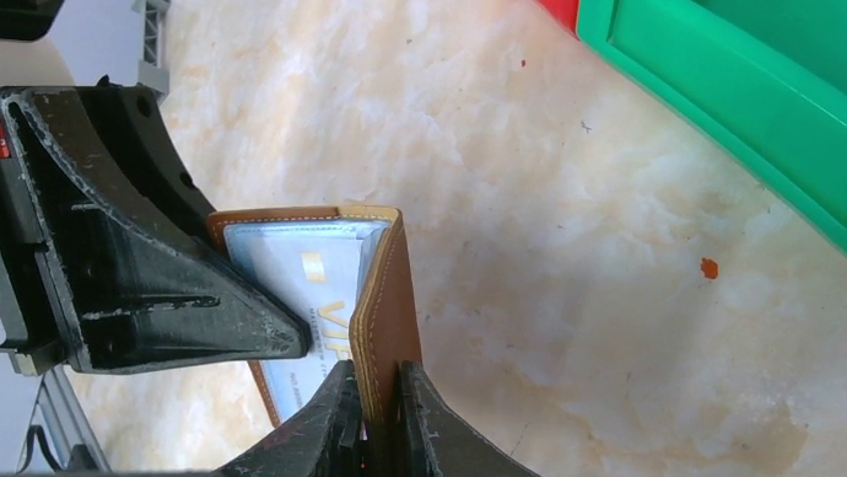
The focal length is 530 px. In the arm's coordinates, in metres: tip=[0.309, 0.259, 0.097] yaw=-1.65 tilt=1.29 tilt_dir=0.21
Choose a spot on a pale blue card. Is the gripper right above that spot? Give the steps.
Pale blue card: at (297, 277)
Going straight down, the gripper lands at: (531, 397)
Error right in the image ≈ -0.038 m
Error up in the image ≈ 0.036 m
Image right, in the arm's axes = (cos(yaw), sin(yaw)) = (cos(-1.65), sin(-1.65)) = (-0.079, -0.997)
Image up, in the arm's axes = (-sin(yaw), cos(yaw)) = (0.997, -0.079)
Move = error right × image right + error up × image up = -0.038 × (-0.079, -0.997) + 0.036 × (0.997, -0.079) = (0.039, 0.035) m
New position = tip + move = (0.309, 0.259) + (0.039, 0.035) = (0.348, 0.294) m
Distance to move = √(0.039² + 0.035²) = 0.052 m
Lined up (within 0.02 m)? 0.052 ≥ 0.02, so no
